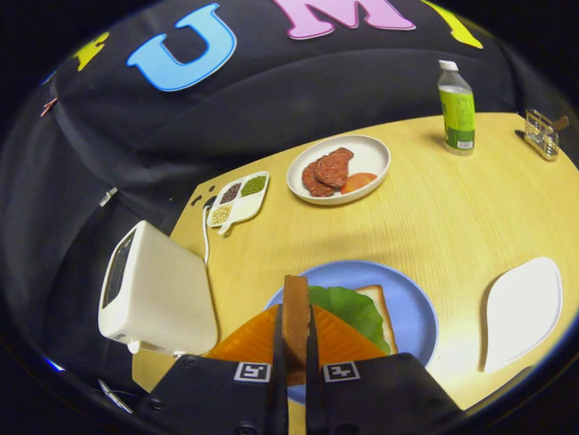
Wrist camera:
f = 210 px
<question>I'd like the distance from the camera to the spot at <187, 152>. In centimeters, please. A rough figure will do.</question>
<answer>64 cm</answer>
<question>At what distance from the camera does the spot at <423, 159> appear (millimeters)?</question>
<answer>322 mm</answer>
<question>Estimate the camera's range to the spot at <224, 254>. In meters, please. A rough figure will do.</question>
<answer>0.38 m</answer>
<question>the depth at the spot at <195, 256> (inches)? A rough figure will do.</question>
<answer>14 in</answer>
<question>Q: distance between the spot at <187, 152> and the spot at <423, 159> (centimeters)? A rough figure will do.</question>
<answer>69 cm</answer>
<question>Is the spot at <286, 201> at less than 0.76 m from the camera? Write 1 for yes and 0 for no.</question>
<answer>1</answer>
